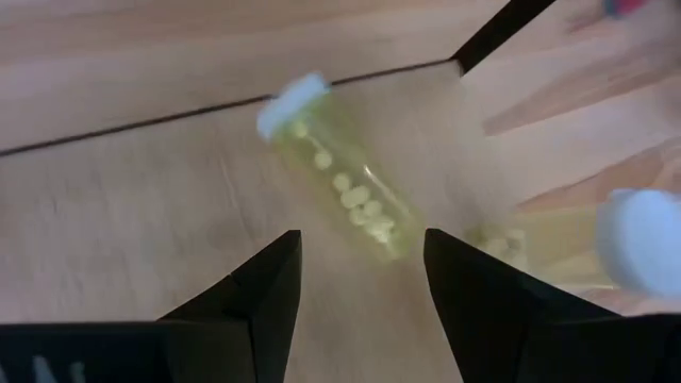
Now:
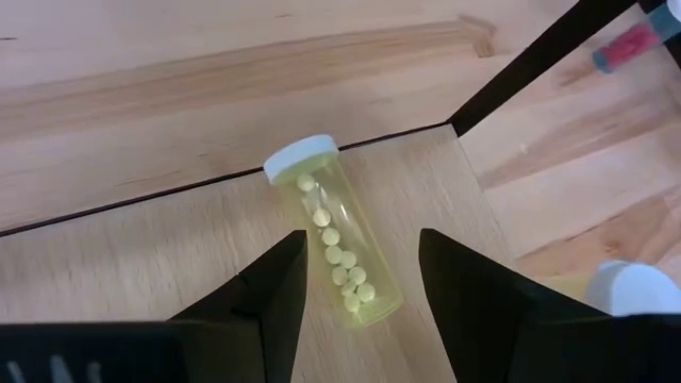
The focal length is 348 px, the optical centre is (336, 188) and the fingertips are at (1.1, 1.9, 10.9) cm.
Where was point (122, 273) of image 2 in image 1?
[111, 207]
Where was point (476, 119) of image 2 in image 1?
[478, 57]
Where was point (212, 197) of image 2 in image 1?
[204, 128]
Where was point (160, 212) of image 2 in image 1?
[148, 142]
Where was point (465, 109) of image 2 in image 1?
[468, 45]
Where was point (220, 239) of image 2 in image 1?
[215, 174]
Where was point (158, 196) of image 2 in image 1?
[146, 124]
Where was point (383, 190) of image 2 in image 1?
[388, 130]
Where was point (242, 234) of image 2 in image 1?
[238, 170]
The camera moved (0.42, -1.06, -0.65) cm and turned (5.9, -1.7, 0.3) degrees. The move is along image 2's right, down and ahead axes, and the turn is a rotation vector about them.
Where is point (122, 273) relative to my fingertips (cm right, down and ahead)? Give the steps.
Match in image 1: (111, 207)
Lens distortion: small
Corrected for the turn = (111, 207) rotated by (-5.9, 1.7, -0.3) degrees = (123, 244)
Shift in y = 244 − 273 = -29 px
Pixels from centre = 244 − 188 = 56 px
Depth = (focal length × move down − pixels from centre × move ahead) / shift = (348 × (-1.06) − 56 × (-0.65)) / (-29) = (-368.88 − (-36.4)) / (-29) = -332.48 / (-29) = 11.5 cm
Right of the camera ≈ -7.2 cm
Down from the camera ≈ 2.9 cm
From the fingertips = (right, down, depth) − fingertips = (-7.2, 2.9, 11.5) − (1.1, 1.9, 10.9) = (-8.3, 1.0, 0.6) cm
Would the fingertips close on that exact spot? no
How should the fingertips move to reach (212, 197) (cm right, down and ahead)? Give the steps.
Match in image 1: (204, 128)
Lens distortion: small
Corrected for the turn = (204, 128) rotated by (-5.9, 1.7, -0.3) degrees = (217, 165)
Shift in y = 165 − 197 = -32 px
Pixels from centre = 165 − 188 = -23 px
Depth = (focal length × move down − pixels from centre × move ahead) / shift = (348 × (-1.06) − (-23) × (-0.65)) / (-32) = (-368.88 − 14.95) / (-32) = -383.83 / (-32) = 12.0 cm
Right of the camera = (x − centre x) × depth / focal length = (212 − 336) × 12.0 / 348 = -4.3 cm
Down from the camera = (y − centre y) × depth / focal length = (197 − 188) × 12.0 / 348 = 0.3 cm
From the fingertips = (right, down, depth) − fingertips = (-4.3, 0.3, 12.0) − (1.1, 1.9, 10.9) = (-5.4, -1.6, 1.1) cm
Would the fingertips close on that exact spot? no
